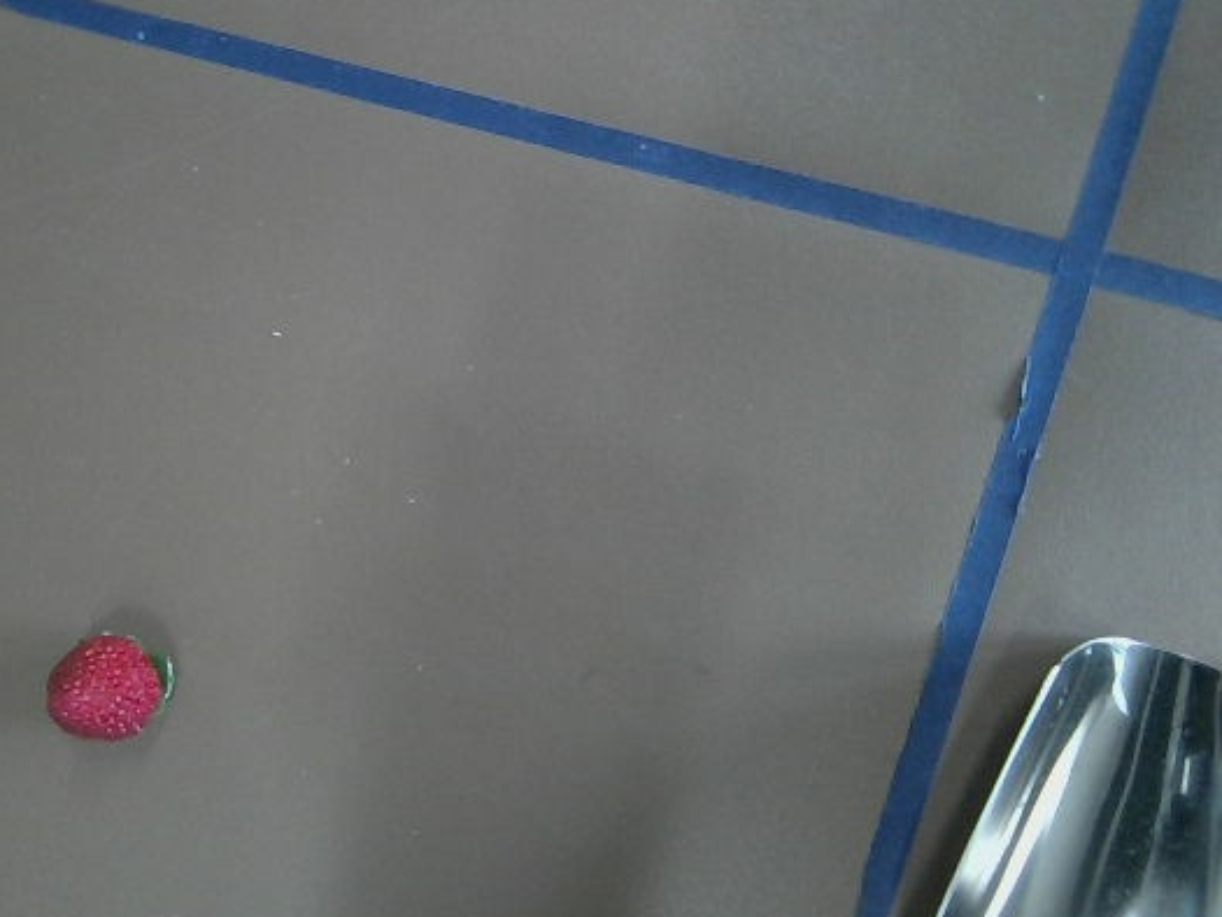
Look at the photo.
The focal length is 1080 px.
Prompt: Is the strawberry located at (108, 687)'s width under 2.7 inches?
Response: yes

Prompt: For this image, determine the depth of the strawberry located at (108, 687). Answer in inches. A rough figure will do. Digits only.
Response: 12

